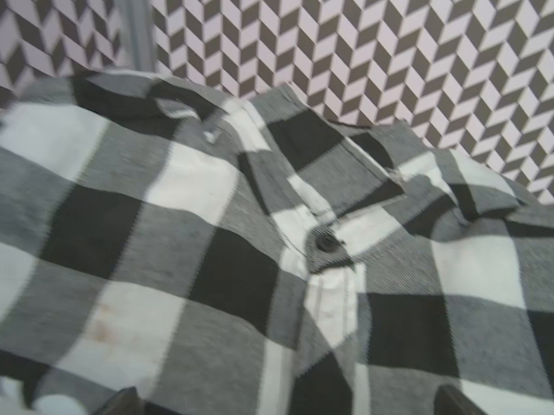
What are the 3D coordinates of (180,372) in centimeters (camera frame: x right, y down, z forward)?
(-3.5, 5.6, 10.6)

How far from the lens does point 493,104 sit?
1.370ft

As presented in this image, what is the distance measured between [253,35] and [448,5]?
228 mm

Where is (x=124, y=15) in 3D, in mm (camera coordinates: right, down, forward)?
(-188, -221, 357)

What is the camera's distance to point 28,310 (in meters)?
0.112

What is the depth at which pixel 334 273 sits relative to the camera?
0.506 feet

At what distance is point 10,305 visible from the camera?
4.39 inches

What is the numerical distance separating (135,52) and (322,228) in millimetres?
362

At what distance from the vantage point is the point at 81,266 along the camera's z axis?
12.0 centimetres

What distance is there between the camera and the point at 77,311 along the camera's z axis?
0.371 ft

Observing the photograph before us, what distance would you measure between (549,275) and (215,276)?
15.6 centimetres

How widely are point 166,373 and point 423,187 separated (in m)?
0.171

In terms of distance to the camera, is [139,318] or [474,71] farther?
[474,71]

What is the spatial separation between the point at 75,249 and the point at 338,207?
13.2 centimetres

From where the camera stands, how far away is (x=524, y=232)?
16.4 centimetres

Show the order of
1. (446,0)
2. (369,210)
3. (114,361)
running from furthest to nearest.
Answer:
(446,0), (369,210), (114,361)

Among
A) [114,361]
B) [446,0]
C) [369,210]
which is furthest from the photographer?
[446,0]

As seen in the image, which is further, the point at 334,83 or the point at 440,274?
the point at 334,83

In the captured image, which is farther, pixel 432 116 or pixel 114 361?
pixel 432 116

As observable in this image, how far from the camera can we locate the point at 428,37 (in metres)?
0.383

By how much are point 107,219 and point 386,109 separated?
40.0cm

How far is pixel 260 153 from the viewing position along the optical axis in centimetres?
17.9

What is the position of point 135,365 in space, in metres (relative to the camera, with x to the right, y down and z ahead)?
(-0.052, 0.054, 0.105)
